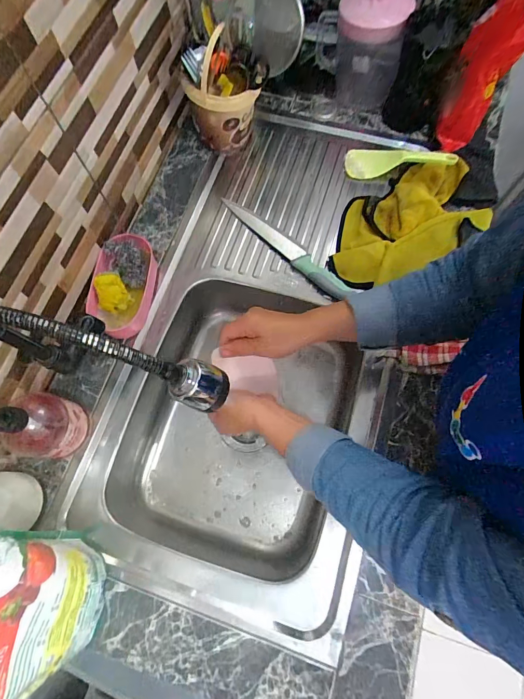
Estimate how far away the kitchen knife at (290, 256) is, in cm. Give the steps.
Edge pixels: (222, 201), (349, 295)
Real span across the line of sight ≈ 28.0 cm
Span in pixels = √((349 - 222)² + (295 - 201)²) = 158 px
Focal length ≈ 370 px
Distance from the camera = focal length · real span / span in pixels = 370 · 28.0 / 158 = 65.6 cm
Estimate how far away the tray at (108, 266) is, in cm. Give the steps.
Edge pixels: (137, 235), (109, 335)
Real span across the line of sight ≈ 16.9 cm
Span in pixels = √((137 - 109)² + (335 - 235)²) = 104 px
Distance from the camera = focal length · real span / span in pixels = 370 · 16.9 / 104 = 60.1 cm
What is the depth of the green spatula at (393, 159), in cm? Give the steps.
Edge pixels: (344, 160), (456, 162)
Real span across the line of sight ≈ 20.8 cm
Span in pixels = √((456 - 344)² + (162 - 160)²) = 112 px
Distance from the camera = focal length · real span / span in pixels = 370 · 20.8 / 112 = 68.7 cm
